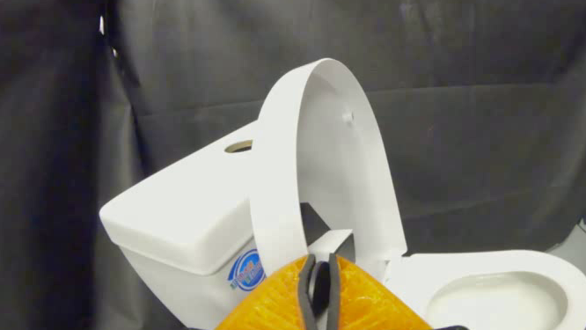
Q1. Measure how far the tank located at 180,220 and the spot at 488,165 are from each other.
A) 739 mm
B) 376 mm
C) 191 mm
A1. A

Q2. Measure how far the blue sticker located at 245,269 and the spot at 299,301 are from each other.
A) 104 mm
B) 28 mm
C) 54 mm
A2. A

Q3. Measure how far the spot at 297,253 and the spot at 245,202 are from each other.
A) 68 mm
B) 136 mm
A3. A

Q4. Measure how far the spot at 494,51 and the spot at 186,23 are from each other.
A) 715 mm
B) 3132 mm
C) 1496 mm
A4. A

